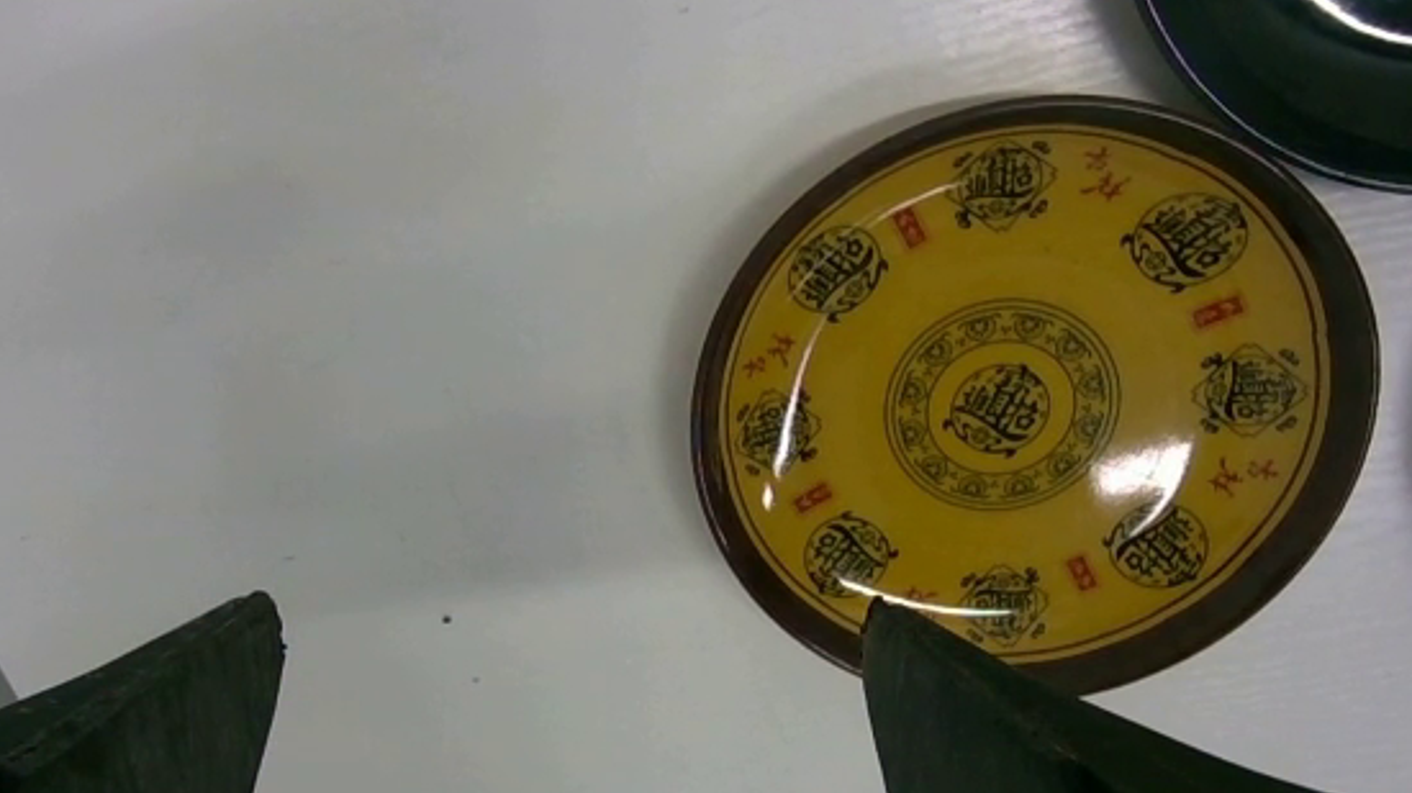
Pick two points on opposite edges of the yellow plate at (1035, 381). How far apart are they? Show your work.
True span ~ 15.3 cm
Edge pixels: (704, 356), (1368, 423)
Span in pixels = sqrt((1368 - 704)**2 + (423 - 356)**2) = 667 px
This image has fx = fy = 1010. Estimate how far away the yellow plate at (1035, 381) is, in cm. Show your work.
Distance = focal length * true span / span in pixels = 1010 * 15.3 / 667 = 23.2 cm
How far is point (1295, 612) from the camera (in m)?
0.26
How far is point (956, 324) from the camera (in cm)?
24.0
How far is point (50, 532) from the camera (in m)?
0.32
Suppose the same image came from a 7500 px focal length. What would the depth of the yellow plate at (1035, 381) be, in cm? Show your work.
Distance = focal length * true span / span in pixels = 7500 * 15.3 / 667 = 172.0 cm
